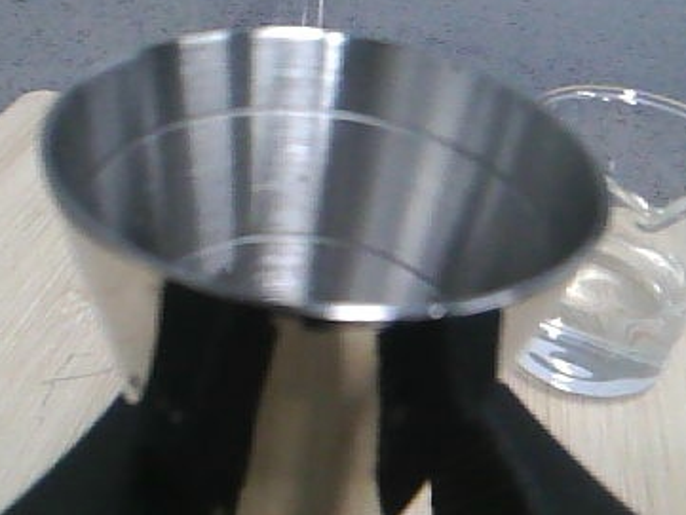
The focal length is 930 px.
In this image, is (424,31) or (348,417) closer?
(348,417)

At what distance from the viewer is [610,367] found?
23.6 centimetres

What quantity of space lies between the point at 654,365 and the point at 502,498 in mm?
161

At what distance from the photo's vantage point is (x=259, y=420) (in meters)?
0.07

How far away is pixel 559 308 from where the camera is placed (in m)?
0.24

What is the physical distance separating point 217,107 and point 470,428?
4.3cm

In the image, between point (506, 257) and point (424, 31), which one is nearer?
point (506, 257)

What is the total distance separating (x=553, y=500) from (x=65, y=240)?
193 mm

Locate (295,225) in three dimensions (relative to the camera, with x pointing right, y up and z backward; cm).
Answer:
(-0.6, 0.4, -11.6)

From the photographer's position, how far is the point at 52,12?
16.49 inches

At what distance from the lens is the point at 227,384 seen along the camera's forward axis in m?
0.07

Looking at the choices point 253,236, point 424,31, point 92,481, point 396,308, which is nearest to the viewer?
point 396,308

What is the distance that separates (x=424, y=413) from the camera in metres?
0.07

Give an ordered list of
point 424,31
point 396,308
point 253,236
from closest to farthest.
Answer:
point 396,308
point 253,236
point 424,31

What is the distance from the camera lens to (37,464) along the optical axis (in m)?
0.19

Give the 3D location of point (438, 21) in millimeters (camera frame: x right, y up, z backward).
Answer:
(49, 121, -473)

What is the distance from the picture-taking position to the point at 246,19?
1.450ft

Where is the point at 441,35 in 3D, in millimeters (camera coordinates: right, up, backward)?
(49, 110, -459)

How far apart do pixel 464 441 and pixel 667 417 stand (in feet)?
0.49

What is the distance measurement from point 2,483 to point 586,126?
155mm

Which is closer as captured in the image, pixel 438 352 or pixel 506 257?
pixel 438 352

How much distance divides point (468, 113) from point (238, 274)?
35 mm

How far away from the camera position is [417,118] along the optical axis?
0.10 m
